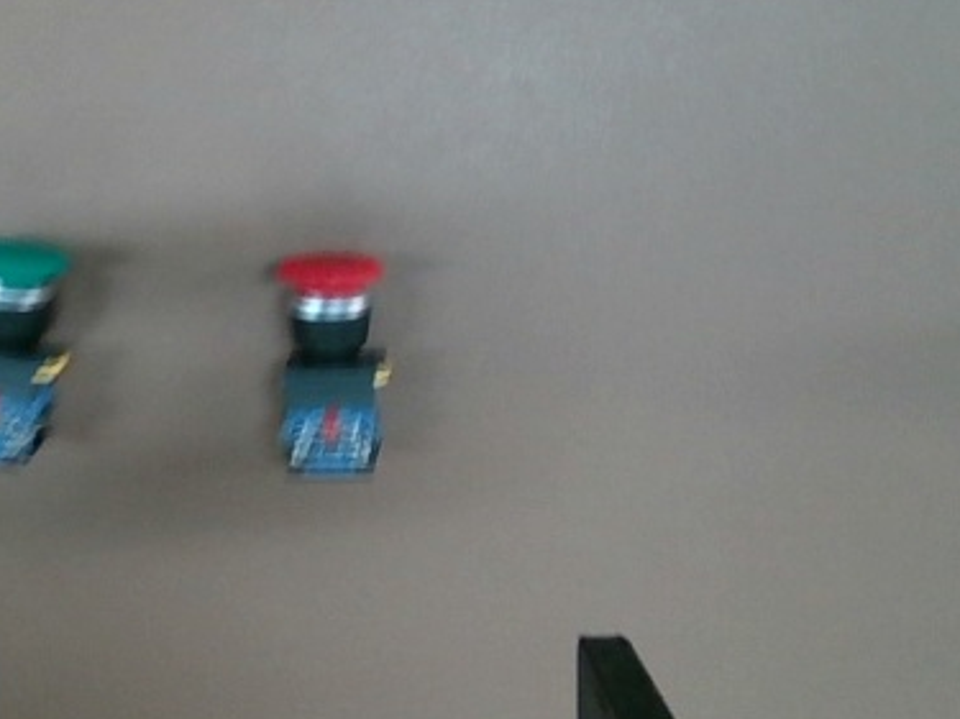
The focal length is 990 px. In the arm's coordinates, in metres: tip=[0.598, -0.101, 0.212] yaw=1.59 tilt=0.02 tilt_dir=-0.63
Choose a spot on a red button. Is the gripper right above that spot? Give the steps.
Red button: pixel (334, 349)
Going straight down, the gripper lands at: (322, 388)
Offset right in the picture ≈ 0.004 m
Offset up in the picture ≈ 0.014 m
Picture right, in the arm's axes = (cos(yaw), sin(yaw)) = (cos(1.59), sin(1.59)) = (-0.019, 1.000)
Picture up, in the arm's axes = (-sin(yaw), cos(yaw)) = (-1.000, -0.019)
Move = offset right · picture right + offset up · picture up = 0.004 · (-0.019, 1.000) + 0.014 · (-1.000, -0.019) = (-0.014, 0.004) m
New position = tip + move = (0.598, -0.101) + (-0.014, 0.004) = (0.584, -0.097) m
Length of the move = √((-0.014)² + 0.004²) = 0.015 m
Lined up (within 0.02 m)? 0.015 < 0.02, so yes
